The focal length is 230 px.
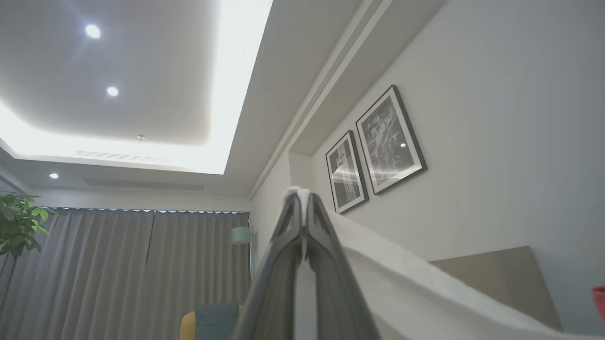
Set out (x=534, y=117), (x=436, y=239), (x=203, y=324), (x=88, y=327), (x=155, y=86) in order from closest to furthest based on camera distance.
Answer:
(x=534, y=117) → (x=436, y=239) → (x=155, y=86) → (x=203, y=324) → (x=88, y=327)

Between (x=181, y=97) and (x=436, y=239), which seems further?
(x=181, y=97)

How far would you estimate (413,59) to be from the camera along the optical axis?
141.0cm

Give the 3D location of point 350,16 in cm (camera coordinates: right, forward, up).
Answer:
(31.8, 149.4, 108.2)

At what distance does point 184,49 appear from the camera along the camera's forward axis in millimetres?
1743

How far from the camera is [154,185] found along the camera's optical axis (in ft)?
11.059

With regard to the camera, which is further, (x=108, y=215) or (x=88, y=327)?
(x=108, y=215)

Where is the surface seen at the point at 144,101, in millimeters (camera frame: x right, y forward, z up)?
(-1503, 2156, 758)

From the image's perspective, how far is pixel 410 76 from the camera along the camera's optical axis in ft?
4.678

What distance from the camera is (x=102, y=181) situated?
3.083m

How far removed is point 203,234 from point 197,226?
0.159 metres

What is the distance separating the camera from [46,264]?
2658 mm

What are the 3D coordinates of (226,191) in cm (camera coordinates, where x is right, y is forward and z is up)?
(-123.6, 373.3, -16.8)

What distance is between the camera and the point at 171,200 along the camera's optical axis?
3.551 meters

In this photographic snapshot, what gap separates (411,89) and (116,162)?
3.275 m

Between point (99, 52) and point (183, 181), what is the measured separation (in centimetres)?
192.6

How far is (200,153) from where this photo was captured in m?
3.003

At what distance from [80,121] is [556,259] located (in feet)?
11.889

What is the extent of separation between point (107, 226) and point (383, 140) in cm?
370.4

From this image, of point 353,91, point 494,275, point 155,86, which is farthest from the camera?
point 155,86

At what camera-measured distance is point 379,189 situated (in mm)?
1554

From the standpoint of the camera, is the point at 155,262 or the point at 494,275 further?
the point at 155,262

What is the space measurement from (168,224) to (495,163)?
151.05 inches
